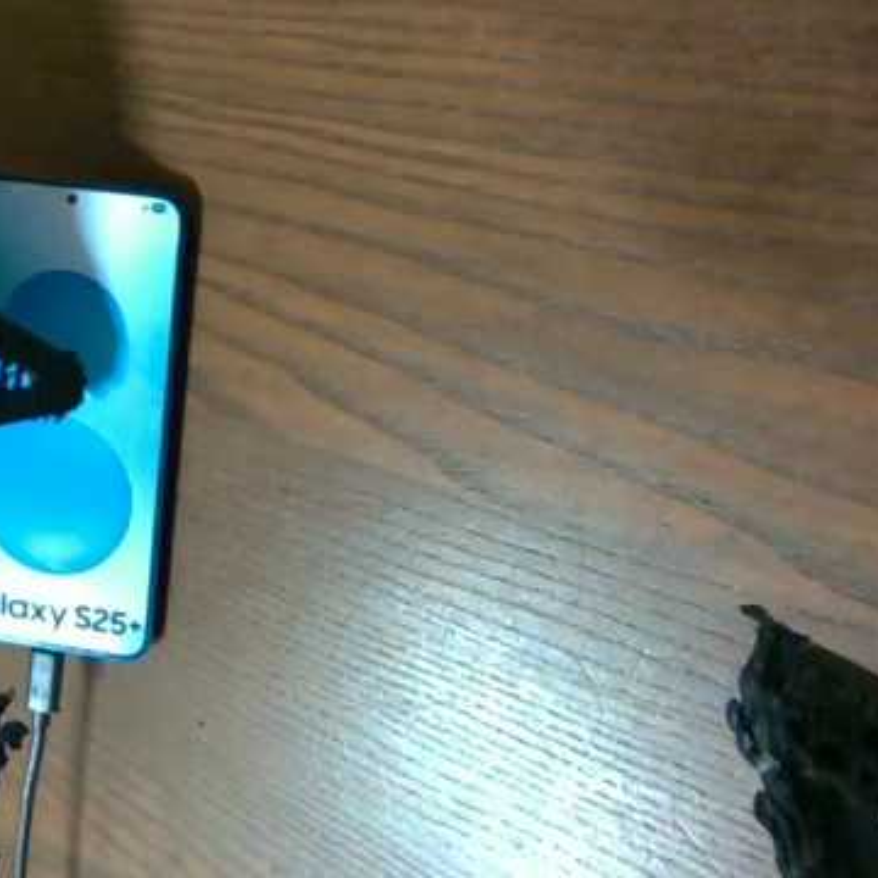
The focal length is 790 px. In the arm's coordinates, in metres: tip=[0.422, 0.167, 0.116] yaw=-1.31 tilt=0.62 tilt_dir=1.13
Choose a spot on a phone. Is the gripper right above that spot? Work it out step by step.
Phone: at (76, 252)
Spot straight below the gripper: (568, 552)
Error right in the image: about -0.150 m
Error up in the image: about 0.086 m
Image right, in the arm's axes = (cos(yaw), sin(yaw)) = (cos(-1.31), sin(-1.31)) = (0.258, -0.966)
Image up, in the arm's axes = (-sin(yaw), cos(yaw)) = (0.966, 0.258)
Move = error right * image right + error up * image up = -0.150 * (0.258, -0.966) + 0.086 * (0.966, 0.258) = (0.044, 0.167) m
Goal = tip + move = (0.422, 0.167) + (0.044, 0.167) = (0.466, 0.334) m
Length of the move = sqrt(0.044^2 + 0.167^2) = 0.173 m
Lined up (within 0.02 m)? 0.173 >= 0.02, so no
